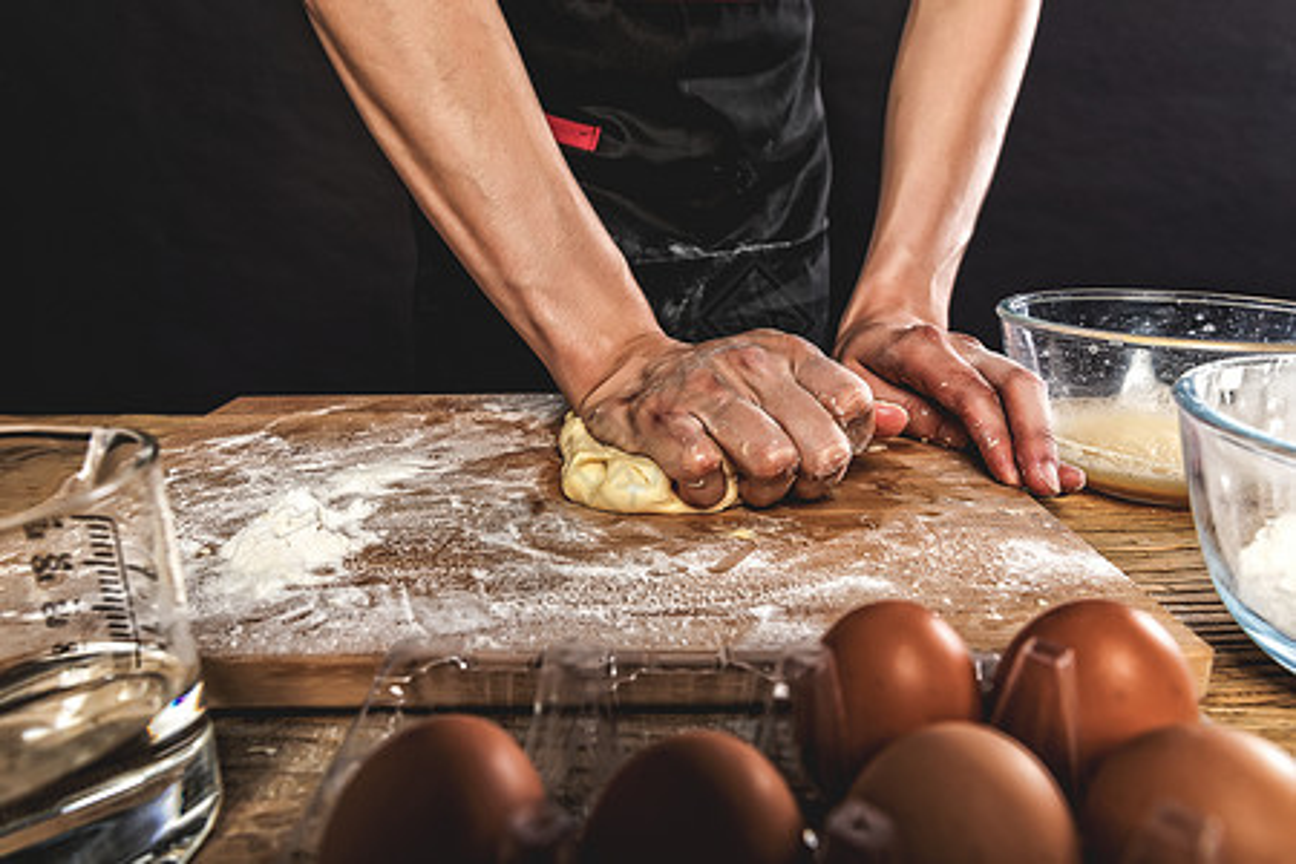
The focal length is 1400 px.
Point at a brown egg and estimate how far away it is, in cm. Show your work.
Position in the image: (1090, 684)
Edges: (992, 715), (1182, 655)
Span in pixels = √((1182 − 992)² + (715 − 655)²) = 199 px
Physical span ≈ 5.1 cm
Depth = focal length × physical span ÷ span in pixels = 1400 × 5.1 ÷ 199 = 35.9 cm
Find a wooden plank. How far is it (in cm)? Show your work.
Position in the image: (571, 560)
Edges: (182, 534), (1202, 646)
Span in pixels = √((1202 − 182)² + (646 − 534)²) = 1026 px
Physical span ≈ 38.8 cm
Depth = focal length × physical span ÷ span in pixels = 1400 × 38.8 ÷ 1026 = 52.9 cm
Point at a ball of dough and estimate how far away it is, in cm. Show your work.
Position in the image: (620, 476)
Edges: (563, 456), (732, 505)
Span in pixels = √((732 − 563)² + (505 − 456)²) = 176 px
Physical span ≈ 7.2 cm
Depth = focal length × physical span ÷ span in pixels = 1400 × 7.2 ÷ 176 = 57.3 cm
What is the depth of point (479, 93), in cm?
60.2
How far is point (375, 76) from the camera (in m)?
0.604
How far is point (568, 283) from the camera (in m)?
0.619
